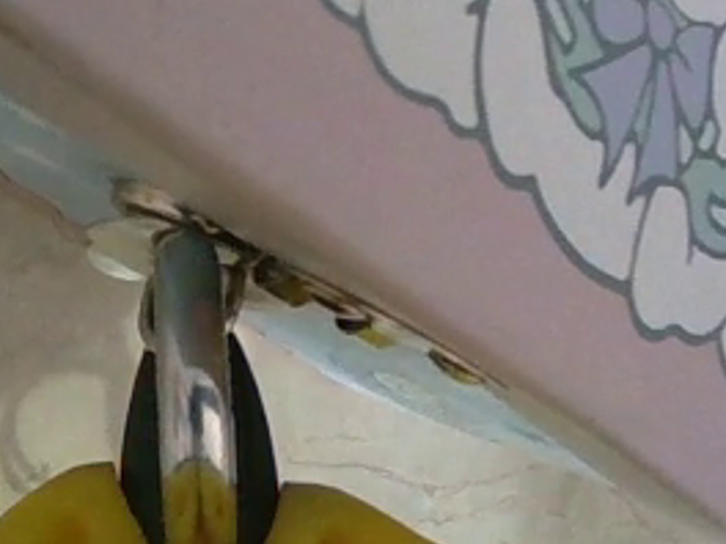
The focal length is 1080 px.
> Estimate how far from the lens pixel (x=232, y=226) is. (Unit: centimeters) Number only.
7.2
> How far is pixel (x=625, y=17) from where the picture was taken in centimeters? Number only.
8.4
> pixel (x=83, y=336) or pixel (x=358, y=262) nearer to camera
pixel (x=358, y=262)
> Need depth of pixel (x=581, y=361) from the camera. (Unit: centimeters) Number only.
8.8
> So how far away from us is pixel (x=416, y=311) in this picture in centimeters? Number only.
7.6
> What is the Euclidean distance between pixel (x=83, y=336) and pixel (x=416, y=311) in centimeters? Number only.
7.6
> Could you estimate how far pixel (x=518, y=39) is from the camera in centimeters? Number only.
7.6
